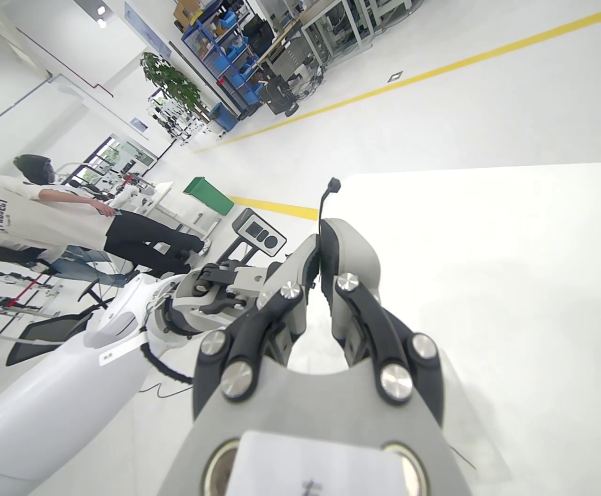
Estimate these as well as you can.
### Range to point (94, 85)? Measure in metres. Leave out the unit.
4.567

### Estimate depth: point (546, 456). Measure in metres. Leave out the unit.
0.172

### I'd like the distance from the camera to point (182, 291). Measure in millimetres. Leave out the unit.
190

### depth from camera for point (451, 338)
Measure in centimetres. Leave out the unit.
24.9

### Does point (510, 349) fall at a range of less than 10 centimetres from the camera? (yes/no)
no

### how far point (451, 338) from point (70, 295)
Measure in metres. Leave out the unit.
4.607

